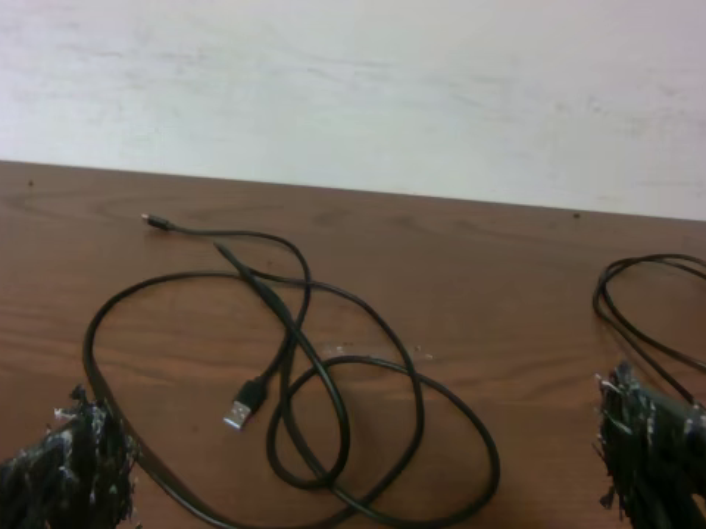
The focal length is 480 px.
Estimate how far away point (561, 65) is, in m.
0.545
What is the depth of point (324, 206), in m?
0.566
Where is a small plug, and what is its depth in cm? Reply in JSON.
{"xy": [252, 396], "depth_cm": 30.4}
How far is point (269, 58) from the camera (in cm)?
53.4
